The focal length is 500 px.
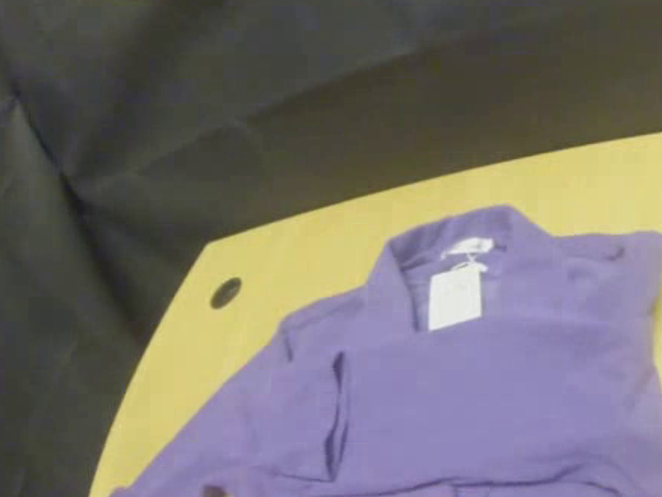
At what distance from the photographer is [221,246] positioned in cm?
84.9

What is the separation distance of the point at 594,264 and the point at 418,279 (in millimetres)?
170

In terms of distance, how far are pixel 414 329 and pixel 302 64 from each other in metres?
0.40

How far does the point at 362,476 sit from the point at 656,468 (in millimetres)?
200

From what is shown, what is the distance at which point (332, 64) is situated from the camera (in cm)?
56.7

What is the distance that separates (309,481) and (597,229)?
1.167ft

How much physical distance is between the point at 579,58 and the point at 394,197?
0.31 meters

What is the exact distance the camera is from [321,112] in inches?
24.59

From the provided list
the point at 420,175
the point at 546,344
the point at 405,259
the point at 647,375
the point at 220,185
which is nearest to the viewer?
the point at 647,375

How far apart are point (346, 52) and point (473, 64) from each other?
0.15 m

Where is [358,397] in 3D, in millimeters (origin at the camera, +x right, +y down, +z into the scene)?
(16, 133, 377)

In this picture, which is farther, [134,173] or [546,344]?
[134,173]

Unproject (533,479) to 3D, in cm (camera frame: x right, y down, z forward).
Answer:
(10.9, 15.5, 23.8)

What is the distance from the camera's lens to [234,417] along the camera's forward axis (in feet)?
1.47

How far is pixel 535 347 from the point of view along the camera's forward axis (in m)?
0.30

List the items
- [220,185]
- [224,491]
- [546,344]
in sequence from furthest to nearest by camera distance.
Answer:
[220,185]
[224,491]
[546,344]

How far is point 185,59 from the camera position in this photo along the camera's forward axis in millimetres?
645

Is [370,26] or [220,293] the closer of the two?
[370,26]

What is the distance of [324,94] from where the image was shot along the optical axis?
602mm

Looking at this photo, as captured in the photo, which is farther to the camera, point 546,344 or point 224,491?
point 224,491

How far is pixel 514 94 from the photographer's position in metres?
0.51

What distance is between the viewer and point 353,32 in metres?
0.53

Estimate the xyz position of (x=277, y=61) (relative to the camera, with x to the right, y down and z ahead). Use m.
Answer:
(-0.089, -0.266, 0.592)
